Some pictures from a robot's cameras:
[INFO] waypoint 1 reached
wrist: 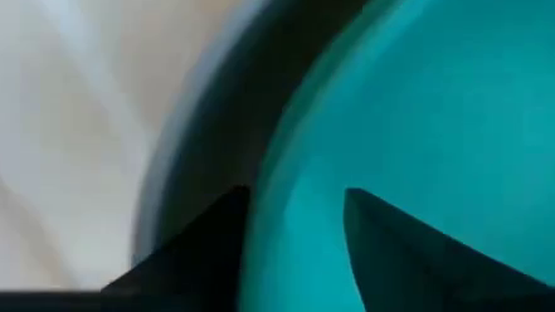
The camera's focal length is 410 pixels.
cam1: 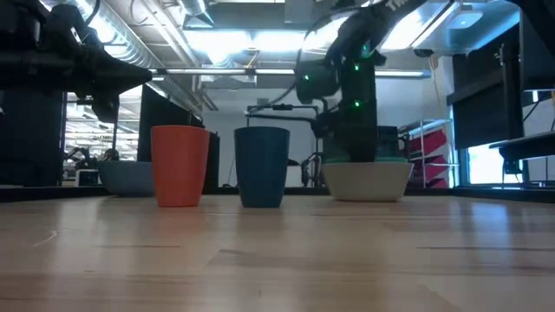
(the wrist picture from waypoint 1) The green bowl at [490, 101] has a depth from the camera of eleven centimetres.
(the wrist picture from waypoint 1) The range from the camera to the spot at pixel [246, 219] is ten centimetres.
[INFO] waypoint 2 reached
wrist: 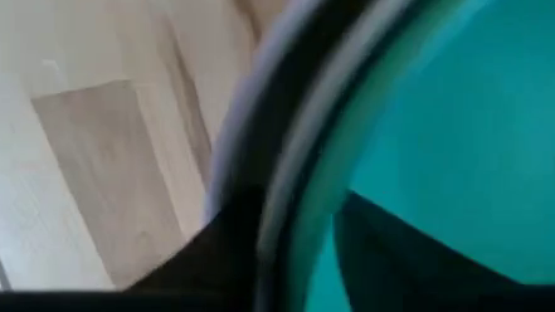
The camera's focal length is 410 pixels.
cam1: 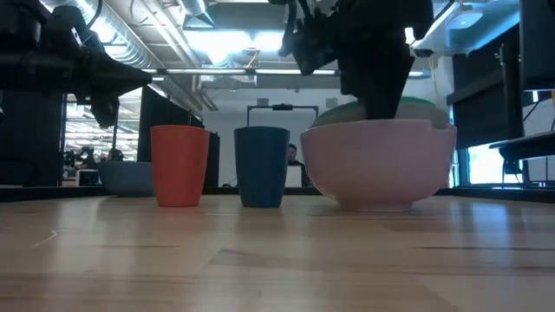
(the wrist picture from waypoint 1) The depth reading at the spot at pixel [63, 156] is eleven centimetres.
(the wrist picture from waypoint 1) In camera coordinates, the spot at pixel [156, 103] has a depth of eleven centimetres.
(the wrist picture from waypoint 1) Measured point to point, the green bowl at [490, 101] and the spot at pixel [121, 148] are ten centimetres apart.
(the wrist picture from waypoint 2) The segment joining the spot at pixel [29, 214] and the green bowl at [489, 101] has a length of twenty centimetres.
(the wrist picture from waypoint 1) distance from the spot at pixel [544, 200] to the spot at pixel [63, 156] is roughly fourteen centimetres
